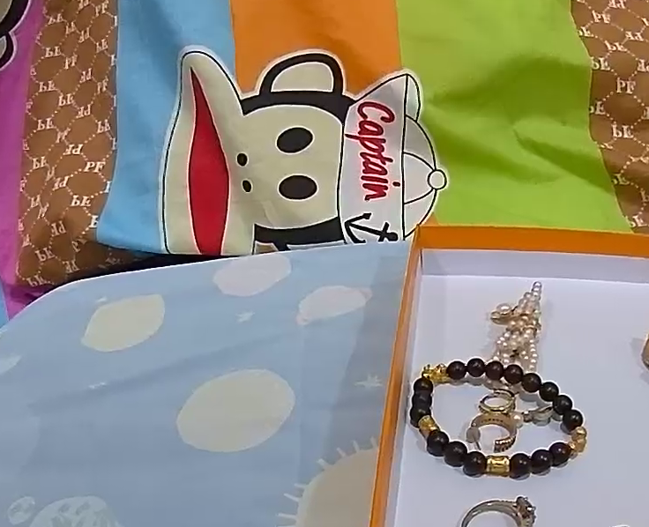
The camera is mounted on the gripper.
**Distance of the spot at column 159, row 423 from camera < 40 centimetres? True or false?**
true

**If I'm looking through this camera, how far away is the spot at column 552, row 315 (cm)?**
25.7 centimetres

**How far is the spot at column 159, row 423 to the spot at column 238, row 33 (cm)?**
30.4 centimetres

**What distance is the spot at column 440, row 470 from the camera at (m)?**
0.177 metres

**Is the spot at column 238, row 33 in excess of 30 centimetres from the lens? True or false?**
true

